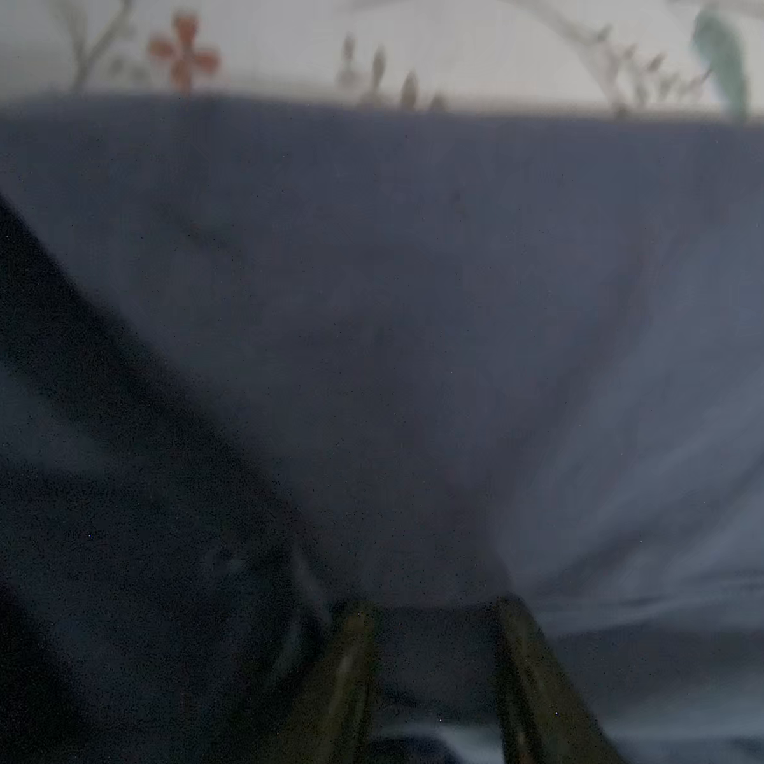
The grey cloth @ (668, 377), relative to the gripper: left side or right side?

Right

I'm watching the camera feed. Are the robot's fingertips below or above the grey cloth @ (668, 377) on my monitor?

Below

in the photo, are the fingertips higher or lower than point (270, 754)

Higher

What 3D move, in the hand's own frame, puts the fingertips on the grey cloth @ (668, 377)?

5.3 cm right / 4.4 cm up / 2.5 cm forward

